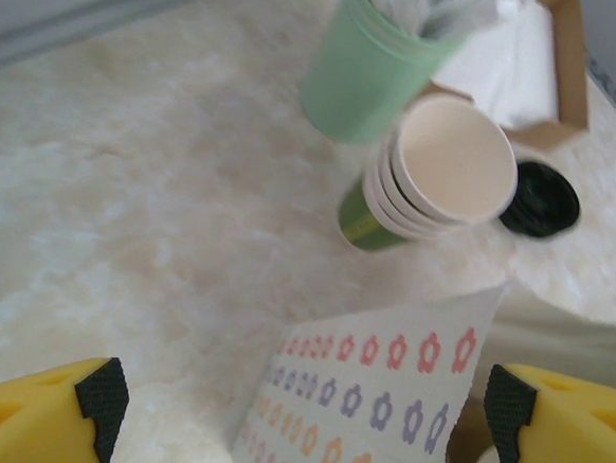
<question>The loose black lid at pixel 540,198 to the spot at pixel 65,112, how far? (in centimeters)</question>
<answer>roughly 48.8 centimeters</answer>
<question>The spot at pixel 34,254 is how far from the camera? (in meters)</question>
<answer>roughly 0.329 meters</answer>
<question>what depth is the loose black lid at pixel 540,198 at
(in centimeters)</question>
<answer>roughly 46.0 centimeters</answer>
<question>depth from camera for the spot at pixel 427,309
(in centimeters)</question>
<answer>roughly 16.4 centimeters</answer>
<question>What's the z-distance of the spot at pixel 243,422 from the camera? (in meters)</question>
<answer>roughly 0.333 meters</answer>
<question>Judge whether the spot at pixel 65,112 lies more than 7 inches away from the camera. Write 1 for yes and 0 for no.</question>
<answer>1</answer>
